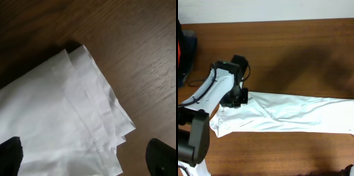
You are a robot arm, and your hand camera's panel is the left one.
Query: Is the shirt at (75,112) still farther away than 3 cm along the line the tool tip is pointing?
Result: Yep
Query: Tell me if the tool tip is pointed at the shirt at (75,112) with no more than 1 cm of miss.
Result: Nope
